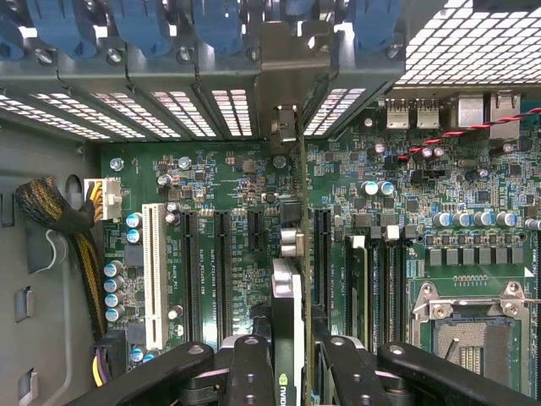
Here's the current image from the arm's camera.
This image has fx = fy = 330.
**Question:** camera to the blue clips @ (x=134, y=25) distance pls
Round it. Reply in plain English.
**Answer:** From where the picture was taken, the blue clips @ (x=134, y=25) is about 9 centimeters away.

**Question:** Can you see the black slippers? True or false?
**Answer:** False

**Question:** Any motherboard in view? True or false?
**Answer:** True

